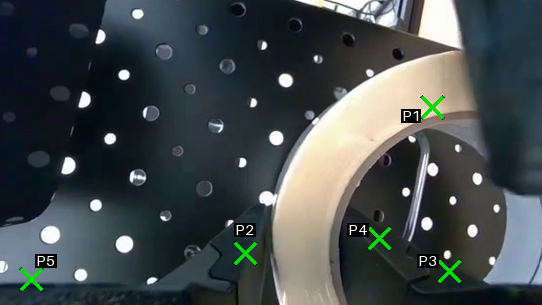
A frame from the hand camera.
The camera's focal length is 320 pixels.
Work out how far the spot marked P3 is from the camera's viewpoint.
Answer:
~60 millimeters.
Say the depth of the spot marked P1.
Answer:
~88 millimeters.
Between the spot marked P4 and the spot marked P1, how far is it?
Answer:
~40 millimeters.
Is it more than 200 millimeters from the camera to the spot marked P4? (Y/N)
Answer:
N.
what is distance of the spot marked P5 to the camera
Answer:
~116 millimeters.
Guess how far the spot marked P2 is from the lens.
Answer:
~68 millimeters.
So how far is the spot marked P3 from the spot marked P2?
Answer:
~41 millimeters.
